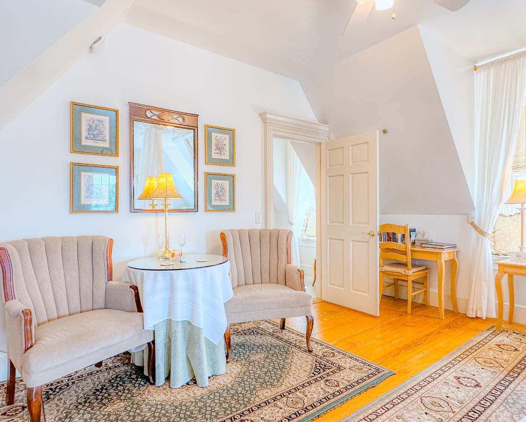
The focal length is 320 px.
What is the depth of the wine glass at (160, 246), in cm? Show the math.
Endpoints: (160, 233), (159, 258)
Physical size ≈ 19.3 cm
Size in the image = √((160 − 159)² + (258 − 233)²) = 25 px
Depth = focal length × physical size / size in the image = 320 × 19.3 / 25 = 247.0 cm
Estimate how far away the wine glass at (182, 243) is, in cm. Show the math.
Endpoints: (181, 232), (181, 255)
Physical size ≈ 17.6 cm
Size in the image = 255 − 232 = 23 px
Depth = focal length × physical size / size in the image = 320 × 17.6 / 23 = 244.9 cm
